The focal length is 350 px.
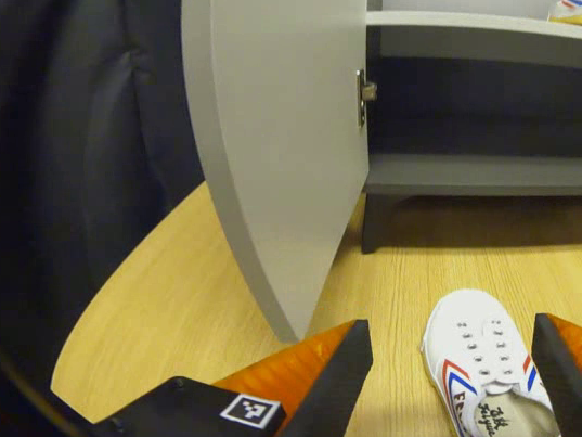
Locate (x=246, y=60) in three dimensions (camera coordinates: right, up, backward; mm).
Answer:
(-24, 71, -132)

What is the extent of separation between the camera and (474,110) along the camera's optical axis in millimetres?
508

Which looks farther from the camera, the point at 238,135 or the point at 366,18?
the point at 366,18

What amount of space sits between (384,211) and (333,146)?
0.627 ft

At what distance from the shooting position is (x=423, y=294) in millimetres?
373

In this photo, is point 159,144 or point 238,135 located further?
point 159,144

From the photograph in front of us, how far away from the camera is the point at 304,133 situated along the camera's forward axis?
20.5 cm

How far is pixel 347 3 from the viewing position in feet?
0.771

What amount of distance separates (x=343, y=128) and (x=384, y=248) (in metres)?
0.235

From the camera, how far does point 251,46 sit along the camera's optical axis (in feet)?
0.437

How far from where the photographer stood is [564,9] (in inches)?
9.24

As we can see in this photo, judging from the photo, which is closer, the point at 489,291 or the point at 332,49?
the point at 332,49

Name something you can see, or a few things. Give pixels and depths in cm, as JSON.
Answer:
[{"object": "white shoe", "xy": [487, 380], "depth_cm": 22.1}, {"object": "wooden floor", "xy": [192, 305], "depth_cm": 43.5}, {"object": "dark bottom shelf", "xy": [528, 177], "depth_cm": 32.2}]

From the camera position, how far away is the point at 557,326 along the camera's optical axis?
10.7 centimetres

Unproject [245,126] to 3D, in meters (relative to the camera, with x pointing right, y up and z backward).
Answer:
(-0.021, 0.042, -0.144)

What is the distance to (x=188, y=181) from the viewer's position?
0.931m

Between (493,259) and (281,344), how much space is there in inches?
11.36

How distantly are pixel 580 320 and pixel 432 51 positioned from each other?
508 millimetres
